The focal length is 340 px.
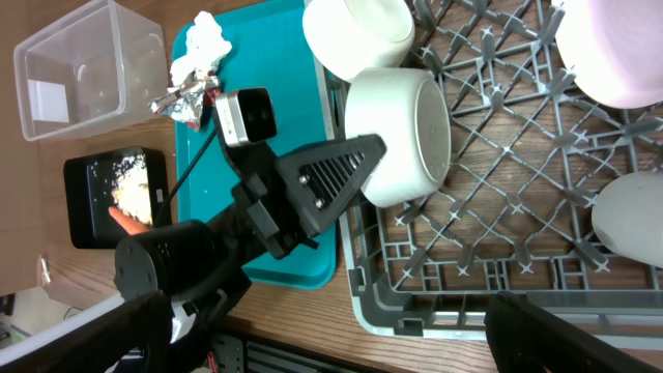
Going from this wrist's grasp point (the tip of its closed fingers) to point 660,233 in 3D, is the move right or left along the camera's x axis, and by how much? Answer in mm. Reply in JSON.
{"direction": "right", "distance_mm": 225}

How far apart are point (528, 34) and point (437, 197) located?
0.193 meters

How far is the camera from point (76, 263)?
0.770 m

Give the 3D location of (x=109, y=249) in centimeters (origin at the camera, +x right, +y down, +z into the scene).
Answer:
(-43.9, 12.9, 66.8)

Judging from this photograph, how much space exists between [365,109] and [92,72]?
0.712 m

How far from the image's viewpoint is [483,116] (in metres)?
0.371

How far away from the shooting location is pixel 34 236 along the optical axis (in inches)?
32.38

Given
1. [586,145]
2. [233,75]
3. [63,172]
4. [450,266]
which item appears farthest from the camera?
[63,172]

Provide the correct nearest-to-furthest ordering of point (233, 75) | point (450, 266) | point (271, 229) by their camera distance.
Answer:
point (271, 229)
point (450, 266)
point (233, 75)

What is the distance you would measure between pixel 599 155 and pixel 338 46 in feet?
0.900

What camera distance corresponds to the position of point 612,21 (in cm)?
26.4

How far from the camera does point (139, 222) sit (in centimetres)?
63.9

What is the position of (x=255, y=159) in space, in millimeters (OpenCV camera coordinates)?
(-57, -20, 264)

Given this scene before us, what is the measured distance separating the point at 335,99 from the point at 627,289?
1.131 ft

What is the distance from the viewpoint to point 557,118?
33.6cm

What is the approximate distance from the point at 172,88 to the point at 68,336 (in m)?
0.546

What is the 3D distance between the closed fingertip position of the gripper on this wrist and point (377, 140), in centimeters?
15.8

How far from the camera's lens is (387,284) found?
16.43 inches

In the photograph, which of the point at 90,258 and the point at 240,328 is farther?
the point at 90,258

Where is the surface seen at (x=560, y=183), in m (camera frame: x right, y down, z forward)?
(0.237, -0.001, 0.340)

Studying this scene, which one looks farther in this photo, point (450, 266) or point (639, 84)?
point (450, 266)

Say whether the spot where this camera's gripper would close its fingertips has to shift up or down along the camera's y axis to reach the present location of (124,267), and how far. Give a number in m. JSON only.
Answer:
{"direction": "down", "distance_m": 0.027}

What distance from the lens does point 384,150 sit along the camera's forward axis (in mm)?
237

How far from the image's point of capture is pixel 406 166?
237 mm

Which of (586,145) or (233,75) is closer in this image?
(586,145)

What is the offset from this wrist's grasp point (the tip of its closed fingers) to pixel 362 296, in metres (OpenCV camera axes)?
(0.036, 0.083, 0.260)

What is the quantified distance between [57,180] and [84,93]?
0.757 feet
